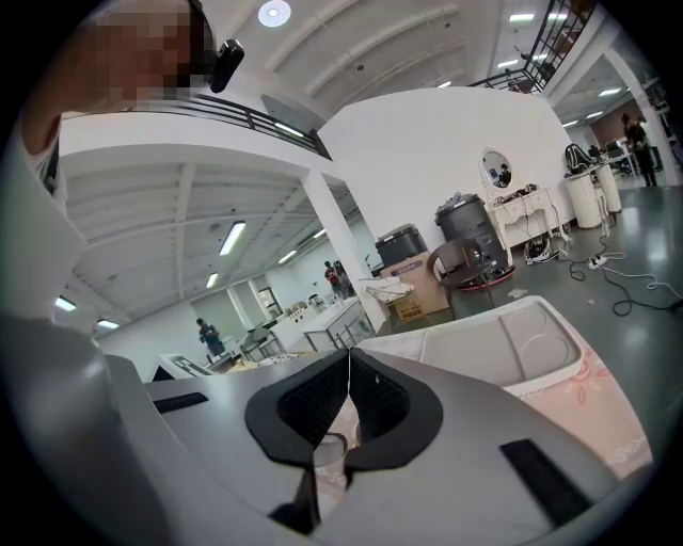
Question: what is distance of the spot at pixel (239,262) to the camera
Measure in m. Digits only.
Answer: 3.97

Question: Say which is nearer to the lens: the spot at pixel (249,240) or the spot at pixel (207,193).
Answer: spot at pixel (207,193)

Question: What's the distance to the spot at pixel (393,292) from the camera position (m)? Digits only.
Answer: 1.23

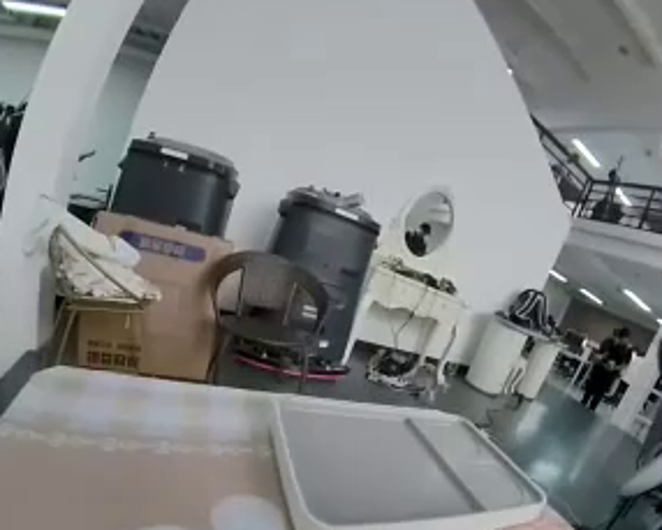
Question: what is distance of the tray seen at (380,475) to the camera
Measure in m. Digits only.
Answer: 0.30

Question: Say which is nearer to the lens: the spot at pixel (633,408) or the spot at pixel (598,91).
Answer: spot at pixel (633,408)

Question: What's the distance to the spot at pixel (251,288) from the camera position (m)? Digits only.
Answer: 1.64

